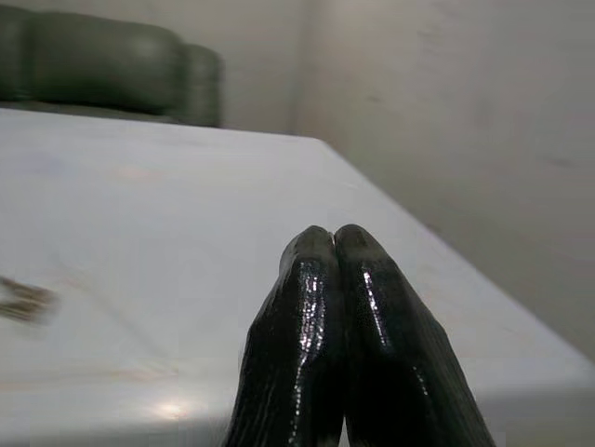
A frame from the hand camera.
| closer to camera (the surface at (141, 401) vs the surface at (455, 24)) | surface at (141, 401) |
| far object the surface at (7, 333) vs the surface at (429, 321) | surface at (7, 333) |
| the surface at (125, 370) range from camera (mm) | 203 |
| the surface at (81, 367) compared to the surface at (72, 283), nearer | surface at (81, 367) |
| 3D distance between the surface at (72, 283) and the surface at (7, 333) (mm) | 53 |
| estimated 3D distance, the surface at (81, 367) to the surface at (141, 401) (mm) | 42 |
